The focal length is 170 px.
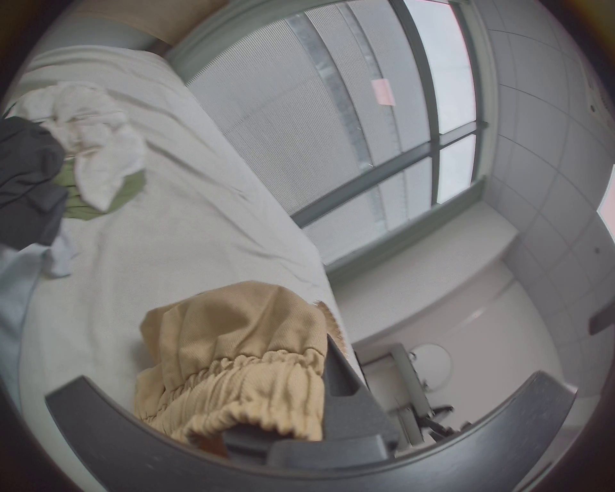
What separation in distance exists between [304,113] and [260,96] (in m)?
0.31

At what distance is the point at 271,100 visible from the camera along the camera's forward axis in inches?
32.61

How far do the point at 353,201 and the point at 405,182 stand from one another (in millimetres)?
596

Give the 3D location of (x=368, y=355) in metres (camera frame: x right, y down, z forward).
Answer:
(0.882, 1.558, 2.021)

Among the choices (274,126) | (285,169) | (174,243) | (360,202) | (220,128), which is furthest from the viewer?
(360,202)

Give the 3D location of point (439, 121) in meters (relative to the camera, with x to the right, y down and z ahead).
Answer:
(1.236, -1.161, 1.044)

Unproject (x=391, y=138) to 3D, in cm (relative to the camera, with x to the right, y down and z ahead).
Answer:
(73.5, -93.8, 118.8)

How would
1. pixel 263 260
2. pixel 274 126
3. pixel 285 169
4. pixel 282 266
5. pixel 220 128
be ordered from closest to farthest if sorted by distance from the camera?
pixel 263 260
pixel 282 266
pixel 220 128
pixel 274 126
pixel 285 169

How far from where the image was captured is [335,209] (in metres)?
1.46

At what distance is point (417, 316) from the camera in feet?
5.65

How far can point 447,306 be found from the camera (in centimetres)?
183.6

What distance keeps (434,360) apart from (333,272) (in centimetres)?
188.0

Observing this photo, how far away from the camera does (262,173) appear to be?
115.4 centimetres

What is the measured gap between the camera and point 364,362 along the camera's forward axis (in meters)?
1.99

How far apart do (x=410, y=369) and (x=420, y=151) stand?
2348 mm

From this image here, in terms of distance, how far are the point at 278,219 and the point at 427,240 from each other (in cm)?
194.2

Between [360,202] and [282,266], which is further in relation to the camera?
[360,202]

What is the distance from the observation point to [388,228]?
1783 mm

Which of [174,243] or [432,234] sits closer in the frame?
[174,243]

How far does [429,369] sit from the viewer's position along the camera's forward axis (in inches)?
61.17

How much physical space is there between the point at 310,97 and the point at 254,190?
2.485ft

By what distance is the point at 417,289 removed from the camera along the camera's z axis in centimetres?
164.1

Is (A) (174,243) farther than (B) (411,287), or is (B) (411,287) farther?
(B) (411,287)
